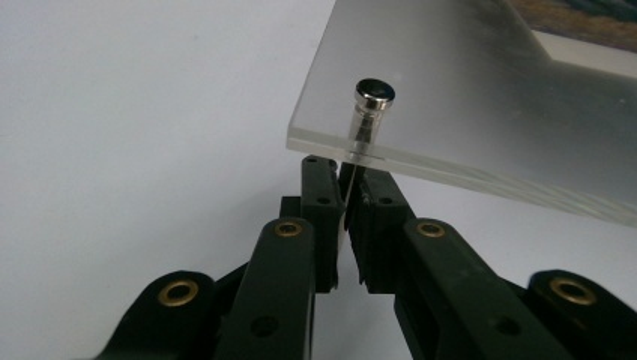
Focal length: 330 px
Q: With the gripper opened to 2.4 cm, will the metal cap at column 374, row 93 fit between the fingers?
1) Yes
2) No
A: 1) Yes
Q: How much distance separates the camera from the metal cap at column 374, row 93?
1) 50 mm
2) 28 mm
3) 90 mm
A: 3) 90 mm
